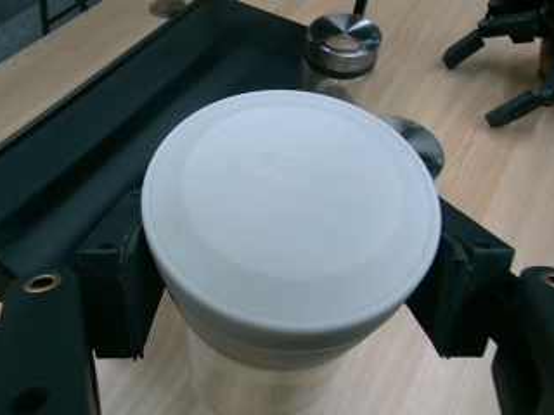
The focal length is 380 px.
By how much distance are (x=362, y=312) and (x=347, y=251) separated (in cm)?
1.2

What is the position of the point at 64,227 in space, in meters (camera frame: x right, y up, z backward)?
(-0.174, -0.016, -0.294)

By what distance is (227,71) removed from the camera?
0.410m

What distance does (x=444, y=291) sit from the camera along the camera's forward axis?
8.5 centimetres

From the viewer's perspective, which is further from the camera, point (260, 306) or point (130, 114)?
point (130, 114)

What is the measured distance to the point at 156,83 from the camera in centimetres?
39.6

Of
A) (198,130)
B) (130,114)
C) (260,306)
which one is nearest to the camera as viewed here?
(260,306)

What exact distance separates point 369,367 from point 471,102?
12.13 inches

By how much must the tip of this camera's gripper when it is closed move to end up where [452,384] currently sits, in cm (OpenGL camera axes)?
(11.4, -11.1, -14.3)

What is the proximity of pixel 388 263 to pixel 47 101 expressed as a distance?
0.432m

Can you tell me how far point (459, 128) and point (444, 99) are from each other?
0.147ft

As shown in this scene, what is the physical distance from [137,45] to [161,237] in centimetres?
42.9

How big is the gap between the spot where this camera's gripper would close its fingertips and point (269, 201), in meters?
0.033

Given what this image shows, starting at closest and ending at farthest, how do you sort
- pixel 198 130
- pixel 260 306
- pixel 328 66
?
1. pixel 260 306
2. pixel 198 130
3. pixel 328 66

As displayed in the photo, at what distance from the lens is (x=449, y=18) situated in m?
0.510

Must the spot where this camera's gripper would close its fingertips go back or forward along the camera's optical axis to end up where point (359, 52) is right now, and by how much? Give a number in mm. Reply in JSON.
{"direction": "forward", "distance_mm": 191}

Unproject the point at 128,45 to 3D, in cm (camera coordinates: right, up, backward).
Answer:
(-18.2, 19.9, -44.5)

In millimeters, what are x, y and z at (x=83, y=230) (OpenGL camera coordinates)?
(-157, -19, -292)

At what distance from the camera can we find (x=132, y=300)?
77 millimetres

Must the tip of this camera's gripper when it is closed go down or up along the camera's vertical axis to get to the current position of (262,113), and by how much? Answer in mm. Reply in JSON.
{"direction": "up", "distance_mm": 30}

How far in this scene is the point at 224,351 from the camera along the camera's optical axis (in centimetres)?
8.4

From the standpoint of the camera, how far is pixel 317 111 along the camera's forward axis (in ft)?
0.315

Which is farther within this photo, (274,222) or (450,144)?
(450,144)

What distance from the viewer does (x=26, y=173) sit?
1.068 ft

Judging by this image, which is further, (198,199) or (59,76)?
(59,76)

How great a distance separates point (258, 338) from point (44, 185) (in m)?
0.323

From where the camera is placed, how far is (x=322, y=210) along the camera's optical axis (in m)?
0.081
